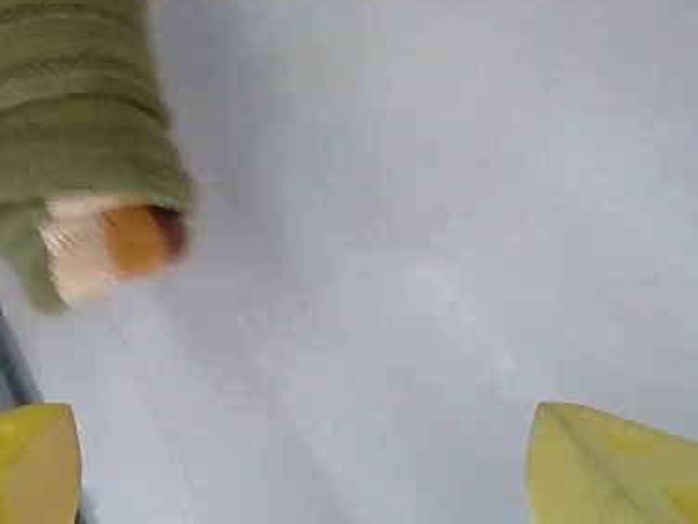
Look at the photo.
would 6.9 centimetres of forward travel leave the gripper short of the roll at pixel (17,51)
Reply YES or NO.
NO
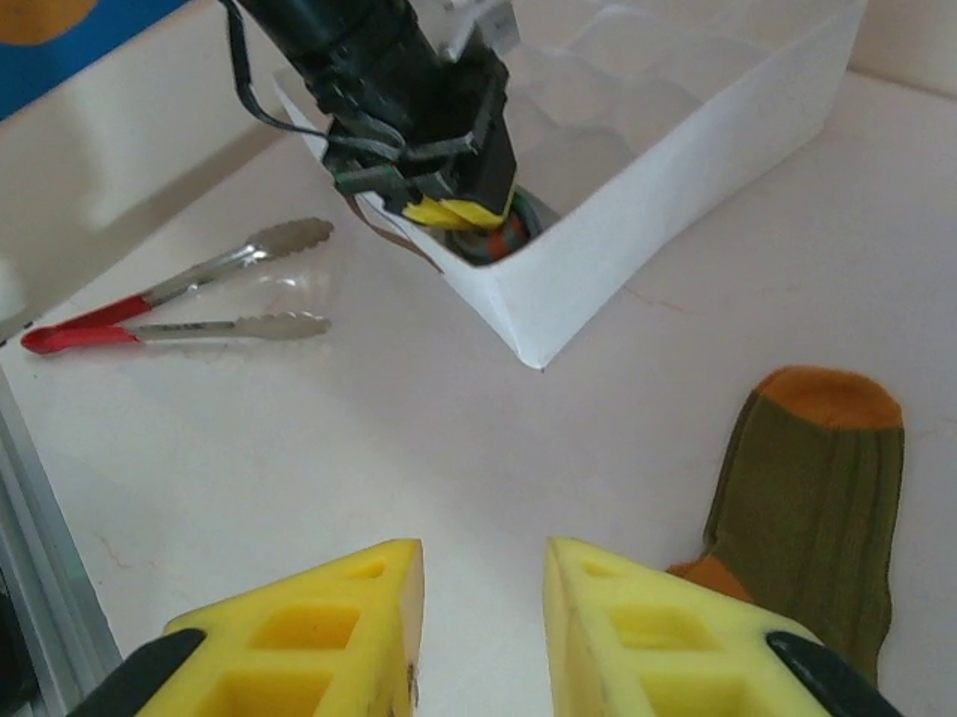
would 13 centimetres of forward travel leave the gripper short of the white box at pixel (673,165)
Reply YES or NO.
YES
